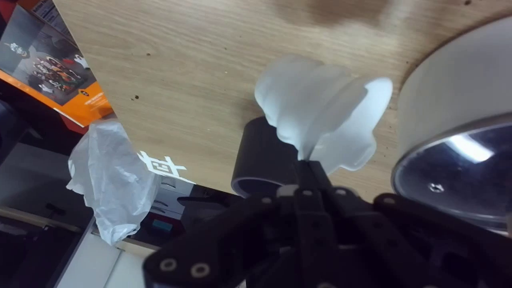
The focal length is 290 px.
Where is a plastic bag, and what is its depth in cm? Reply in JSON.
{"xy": [114, 181], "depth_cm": 72.1}
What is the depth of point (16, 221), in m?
2.276
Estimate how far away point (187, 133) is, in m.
0.434
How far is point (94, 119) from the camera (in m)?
0.786
